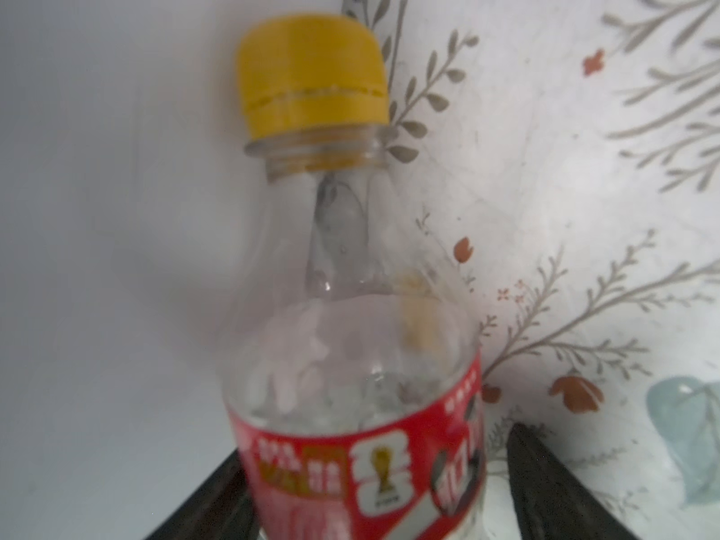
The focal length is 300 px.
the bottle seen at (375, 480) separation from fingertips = 3.3 centimeters
